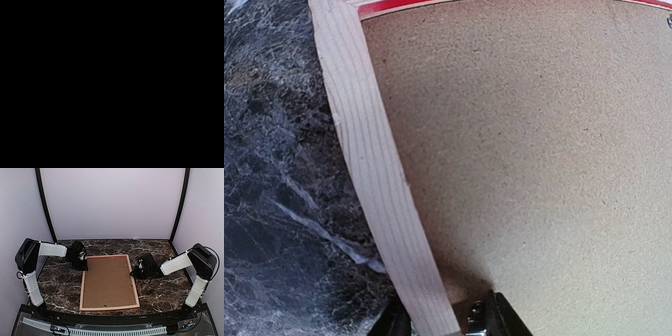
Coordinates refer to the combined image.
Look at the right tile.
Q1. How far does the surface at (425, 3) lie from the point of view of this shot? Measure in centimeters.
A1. The depth is 8 cm.

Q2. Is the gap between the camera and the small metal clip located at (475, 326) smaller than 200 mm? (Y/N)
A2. Y

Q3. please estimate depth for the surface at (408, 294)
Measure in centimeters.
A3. Looks like 8 cm.

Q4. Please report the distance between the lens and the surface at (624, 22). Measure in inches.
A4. It's about 4 in away.

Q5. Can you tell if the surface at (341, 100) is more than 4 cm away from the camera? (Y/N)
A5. Y

